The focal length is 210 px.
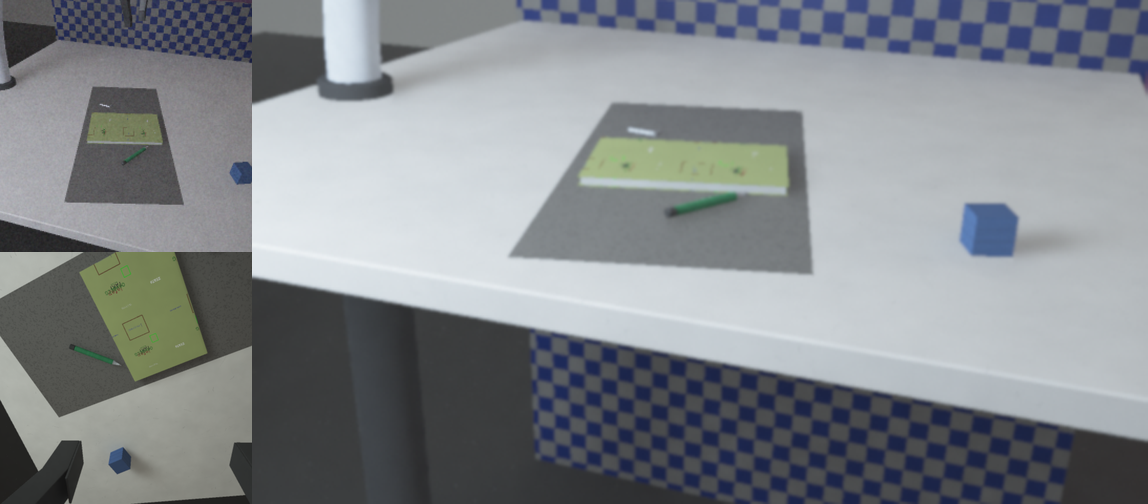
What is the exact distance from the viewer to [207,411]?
16.39 inches

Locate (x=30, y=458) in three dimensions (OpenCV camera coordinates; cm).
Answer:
(-81.2, 68.0, 183.9)

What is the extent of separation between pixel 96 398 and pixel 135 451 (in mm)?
158

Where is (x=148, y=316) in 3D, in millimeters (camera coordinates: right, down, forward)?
(35, -96, 335)

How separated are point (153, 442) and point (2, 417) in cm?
157.3

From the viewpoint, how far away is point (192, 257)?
30.2 cm

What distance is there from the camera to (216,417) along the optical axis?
0.420m

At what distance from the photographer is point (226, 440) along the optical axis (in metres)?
0.444

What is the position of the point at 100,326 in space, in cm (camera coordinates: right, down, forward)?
(-4.2, -8.5, 35.7)

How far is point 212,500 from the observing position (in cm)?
193.2

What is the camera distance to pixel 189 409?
416 mm

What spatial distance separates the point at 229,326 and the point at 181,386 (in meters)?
0.130

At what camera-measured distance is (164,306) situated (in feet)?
1.071

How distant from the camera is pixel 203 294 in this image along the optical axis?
32.3 cm

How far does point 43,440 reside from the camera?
47.9cm

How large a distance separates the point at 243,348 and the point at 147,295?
185 mm

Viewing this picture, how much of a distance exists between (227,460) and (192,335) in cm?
30.7
